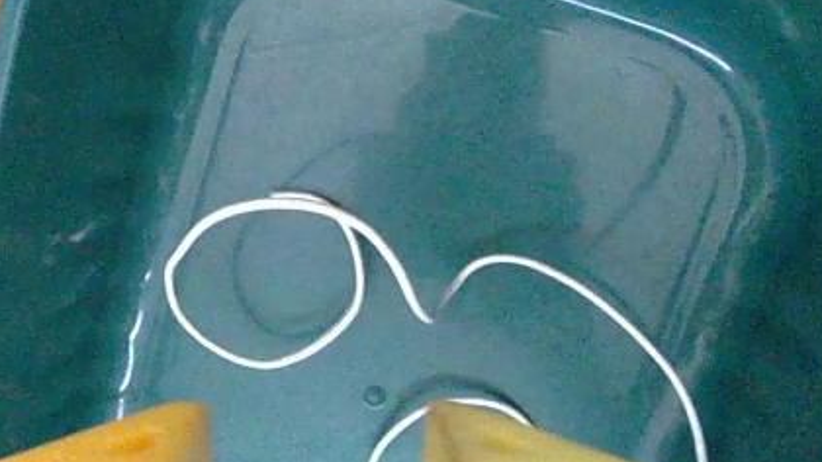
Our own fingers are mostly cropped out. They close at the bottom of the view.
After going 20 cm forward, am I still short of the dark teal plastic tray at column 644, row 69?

no

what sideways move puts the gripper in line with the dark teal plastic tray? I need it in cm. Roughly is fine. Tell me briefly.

From here, 7 cm to the right.

